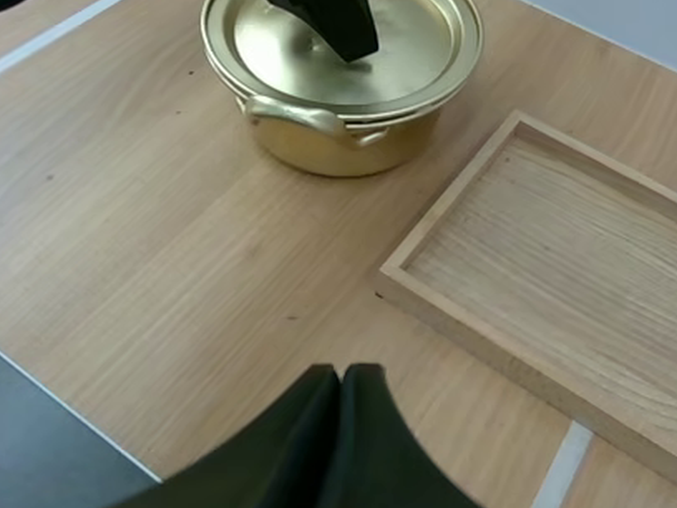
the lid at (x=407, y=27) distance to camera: 0.388 m
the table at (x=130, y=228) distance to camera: 0.391 m
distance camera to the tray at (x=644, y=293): 0.357 m
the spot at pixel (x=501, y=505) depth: 0.303 m
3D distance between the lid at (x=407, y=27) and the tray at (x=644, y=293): 0.214 m
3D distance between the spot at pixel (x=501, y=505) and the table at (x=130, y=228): 0.255 m
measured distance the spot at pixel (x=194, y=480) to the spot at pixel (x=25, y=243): 0.351 m
